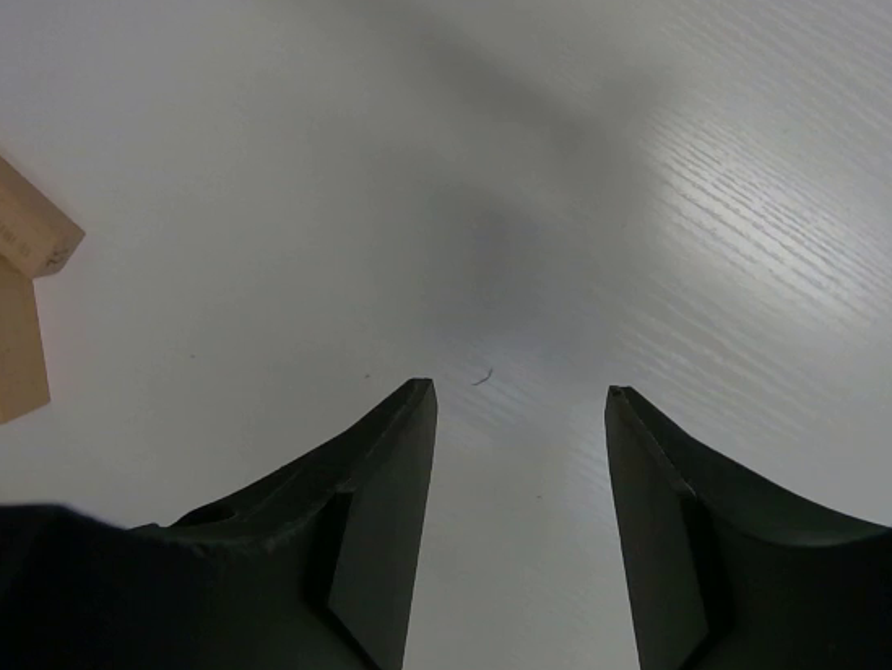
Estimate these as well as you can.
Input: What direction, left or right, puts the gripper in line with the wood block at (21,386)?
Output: left
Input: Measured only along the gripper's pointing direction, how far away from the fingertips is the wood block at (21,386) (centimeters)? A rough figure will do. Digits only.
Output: 8
